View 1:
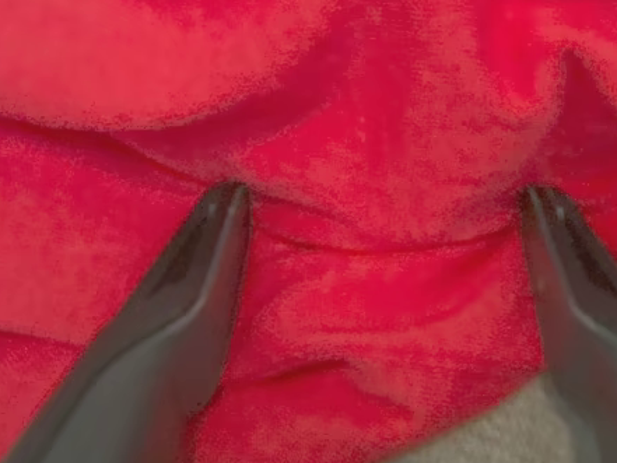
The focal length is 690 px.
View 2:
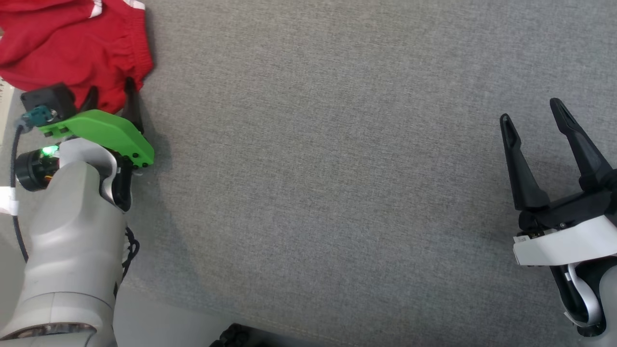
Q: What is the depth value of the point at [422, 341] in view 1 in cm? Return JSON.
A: {"estimate_cm": 8.9}
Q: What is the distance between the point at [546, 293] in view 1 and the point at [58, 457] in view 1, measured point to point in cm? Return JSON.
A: {"estimate_cm": 5.8}
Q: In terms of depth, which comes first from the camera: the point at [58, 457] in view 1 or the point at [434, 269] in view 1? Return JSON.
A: {"estimate": "point at [58, 457] in view 1"}
